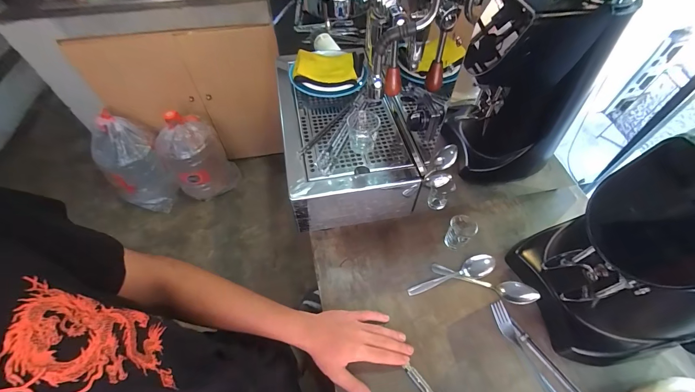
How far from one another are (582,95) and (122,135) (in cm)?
166.6

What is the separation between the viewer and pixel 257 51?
1325 millimetres

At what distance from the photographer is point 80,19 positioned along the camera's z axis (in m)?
1.209

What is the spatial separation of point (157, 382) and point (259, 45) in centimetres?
137.9

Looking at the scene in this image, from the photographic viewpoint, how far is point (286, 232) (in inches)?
60.71

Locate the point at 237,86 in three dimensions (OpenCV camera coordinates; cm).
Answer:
(-54.1, -54.1, 146.4)

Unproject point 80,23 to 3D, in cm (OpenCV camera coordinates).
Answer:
(-109.6, -70.8, 121.8)

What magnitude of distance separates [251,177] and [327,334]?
150.3 centimetres

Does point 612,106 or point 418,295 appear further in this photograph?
point 612,106

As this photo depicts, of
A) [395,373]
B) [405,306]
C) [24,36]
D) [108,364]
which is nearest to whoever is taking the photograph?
[108,364]

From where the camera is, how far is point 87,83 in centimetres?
131.1

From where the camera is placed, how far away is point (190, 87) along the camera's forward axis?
1.450 meters

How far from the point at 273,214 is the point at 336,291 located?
45.34 inches

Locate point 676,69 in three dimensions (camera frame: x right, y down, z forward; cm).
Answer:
(109.1, -41.8, 98.5)

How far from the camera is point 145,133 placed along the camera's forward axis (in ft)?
4.833

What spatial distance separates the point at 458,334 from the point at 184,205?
5.473 ft

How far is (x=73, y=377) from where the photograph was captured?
0.546 feet

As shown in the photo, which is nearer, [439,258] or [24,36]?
[439,258]

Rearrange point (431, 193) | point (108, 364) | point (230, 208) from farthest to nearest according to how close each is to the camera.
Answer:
point (230, 208), point (431, 193), point (108, 364)

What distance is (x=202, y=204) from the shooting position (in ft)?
5.474

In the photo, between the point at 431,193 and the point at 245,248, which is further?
the point at 245,248

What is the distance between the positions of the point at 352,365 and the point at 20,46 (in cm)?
167.7

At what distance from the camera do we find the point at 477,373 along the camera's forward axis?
448mm
